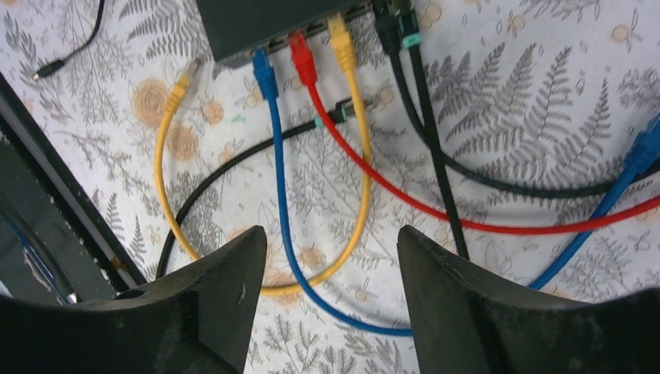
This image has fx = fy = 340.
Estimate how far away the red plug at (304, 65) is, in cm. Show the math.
Real size: about 3.6 cm
Edges: (295, 33), (310, 86)
Apparent size = sqrt((310 - 295)^2 + (86 - 33)^2) = 55 px
Depth = focal length * real size / apparent size = 340 * 3.6 / 55 = 22.3 cm
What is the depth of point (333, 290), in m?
0.266
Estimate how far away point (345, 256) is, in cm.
25.4
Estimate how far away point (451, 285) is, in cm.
8.2
